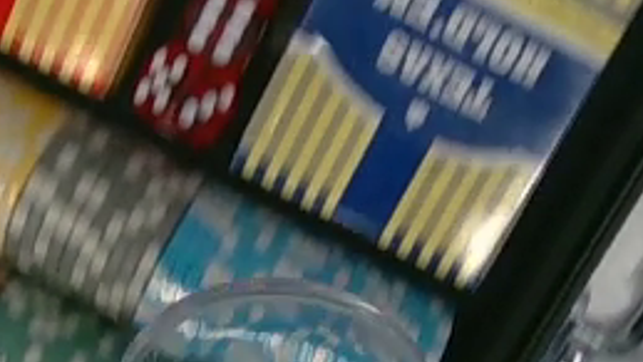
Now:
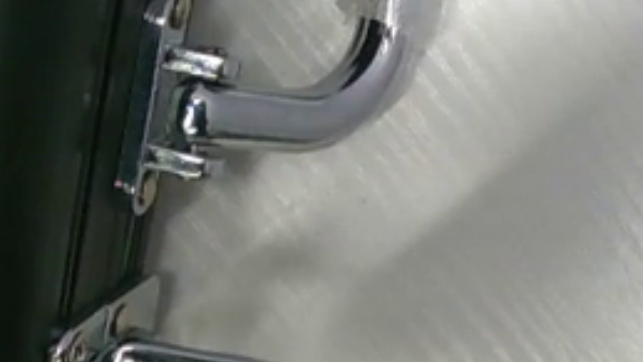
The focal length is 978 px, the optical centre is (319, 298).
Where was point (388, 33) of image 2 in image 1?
out of view
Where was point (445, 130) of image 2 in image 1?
out of view
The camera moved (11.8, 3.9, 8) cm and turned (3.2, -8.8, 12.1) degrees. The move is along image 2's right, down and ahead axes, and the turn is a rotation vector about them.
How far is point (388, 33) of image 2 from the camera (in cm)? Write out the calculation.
Match in image 1: out of view, so can't triangulate
Depth ≈ 15.9 cm
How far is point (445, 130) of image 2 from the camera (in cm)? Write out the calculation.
Match in image 1: out of view, so can't triangulate
Depth ≈ 16.9 cm
